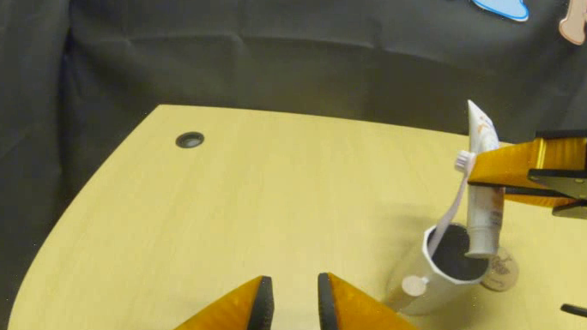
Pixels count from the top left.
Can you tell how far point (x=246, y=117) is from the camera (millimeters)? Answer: 659 millimeters
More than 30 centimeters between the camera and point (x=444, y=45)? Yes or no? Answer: yes
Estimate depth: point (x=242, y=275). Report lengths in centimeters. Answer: 31.3 centimeters
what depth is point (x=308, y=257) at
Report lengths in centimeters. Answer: 34.5 centimeters
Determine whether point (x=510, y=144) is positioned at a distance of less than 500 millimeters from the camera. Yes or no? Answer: no
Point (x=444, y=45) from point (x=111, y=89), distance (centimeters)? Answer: 95.2 centimeters
